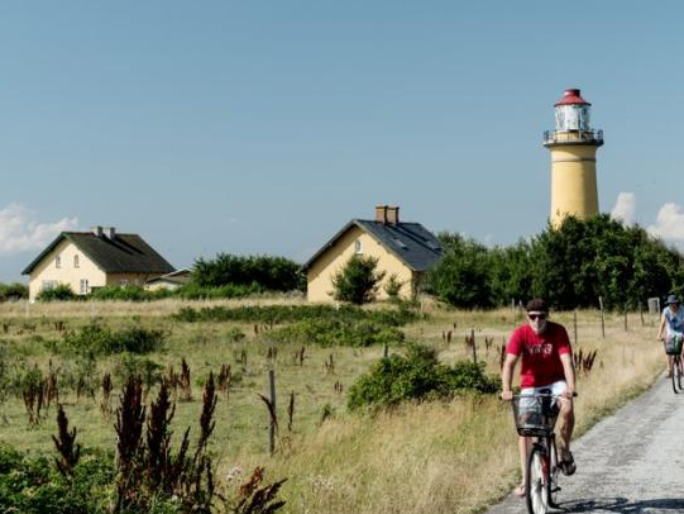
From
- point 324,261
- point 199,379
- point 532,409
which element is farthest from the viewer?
point 324,261

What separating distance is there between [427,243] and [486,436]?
57548mm

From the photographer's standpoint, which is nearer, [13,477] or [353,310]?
[13,477]

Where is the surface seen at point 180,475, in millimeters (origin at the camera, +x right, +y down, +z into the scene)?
(-1049, 1422, 7049)

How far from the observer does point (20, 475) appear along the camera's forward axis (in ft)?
21.5

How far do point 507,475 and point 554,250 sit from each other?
1790 inches

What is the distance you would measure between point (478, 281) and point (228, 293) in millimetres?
20034

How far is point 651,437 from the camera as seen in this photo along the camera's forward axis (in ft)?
44.2

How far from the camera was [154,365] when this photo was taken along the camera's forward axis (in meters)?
25.8

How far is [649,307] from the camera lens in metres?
50.6

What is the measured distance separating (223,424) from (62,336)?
23095mm

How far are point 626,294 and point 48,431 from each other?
41.2m

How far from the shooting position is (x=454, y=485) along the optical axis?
9838 mm

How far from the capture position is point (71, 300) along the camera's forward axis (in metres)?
73.2

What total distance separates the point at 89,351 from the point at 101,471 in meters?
24.5

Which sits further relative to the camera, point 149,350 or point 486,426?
point 149,350

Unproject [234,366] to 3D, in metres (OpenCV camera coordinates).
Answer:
(-2.71, 2.79, 27.49)

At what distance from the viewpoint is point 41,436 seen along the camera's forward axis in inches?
646

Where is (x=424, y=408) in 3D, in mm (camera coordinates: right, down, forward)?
(1227, 2249, 15899)

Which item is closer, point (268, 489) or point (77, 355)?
point (268, 489)

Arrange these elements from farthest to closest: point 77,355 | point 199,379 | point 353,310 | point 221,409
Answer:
point 353,310 > point 77,355 > point 199,379 > point 221,409

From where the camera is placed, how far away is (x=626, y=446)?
12.8 metres

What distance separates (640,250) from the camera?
176 ft
